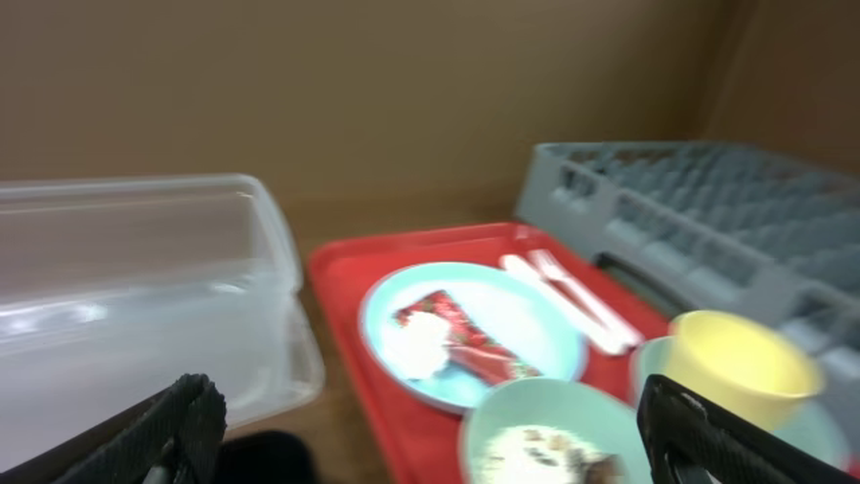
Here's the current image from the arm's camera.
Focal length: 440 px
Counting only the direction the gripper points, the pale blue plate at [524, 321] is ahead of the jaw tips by 10.3 inches.
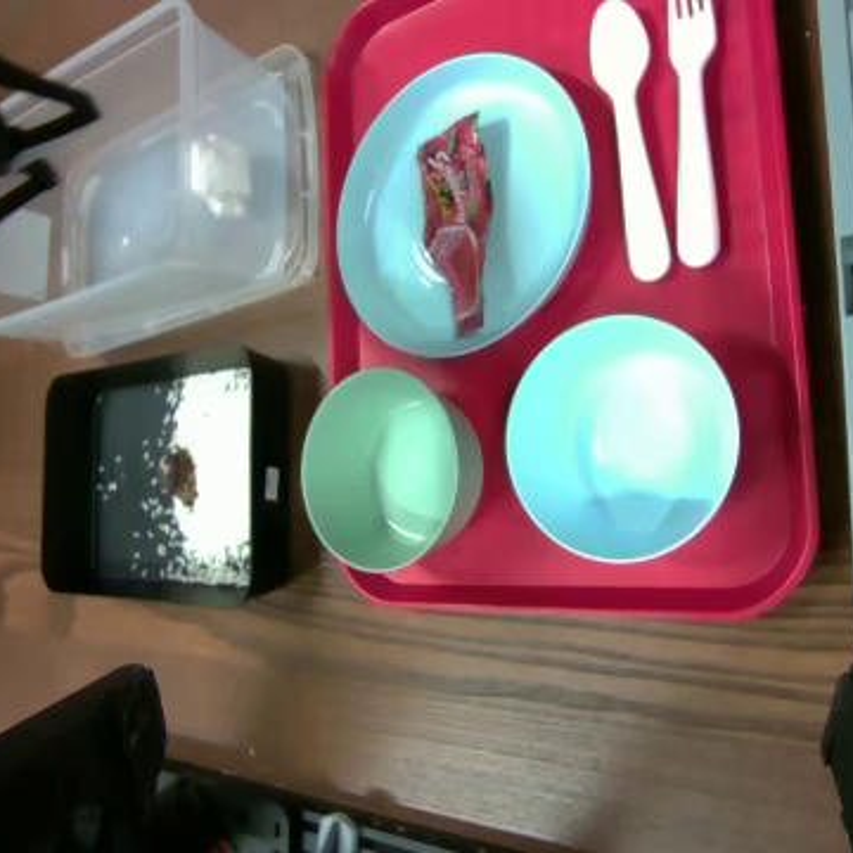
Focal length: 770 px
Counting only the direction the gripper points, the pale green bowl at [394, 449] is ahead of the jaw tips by 14.7 inches.
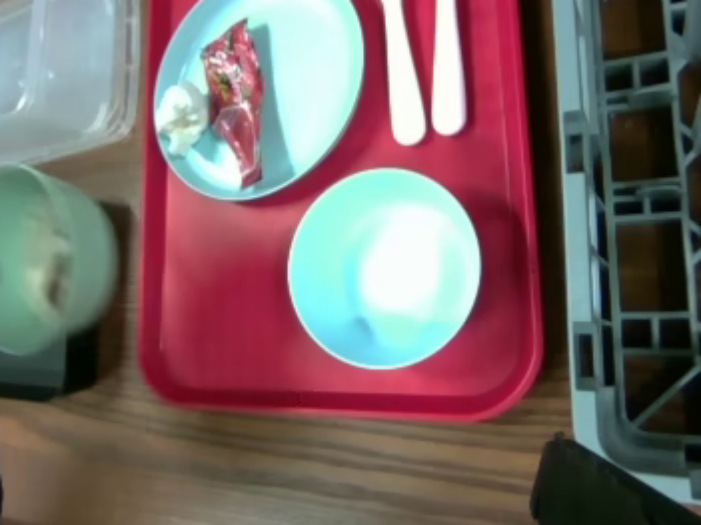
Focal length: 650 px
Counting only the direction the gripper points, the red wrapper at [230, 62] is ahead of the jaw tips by 17.5 inches.
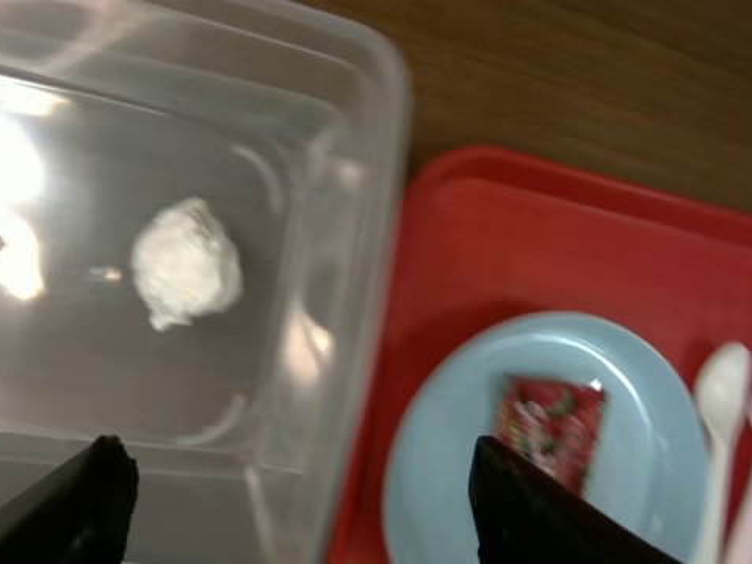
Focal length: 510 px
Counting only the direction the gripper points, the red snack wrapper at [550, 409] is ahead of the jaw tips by 5.5 inches.
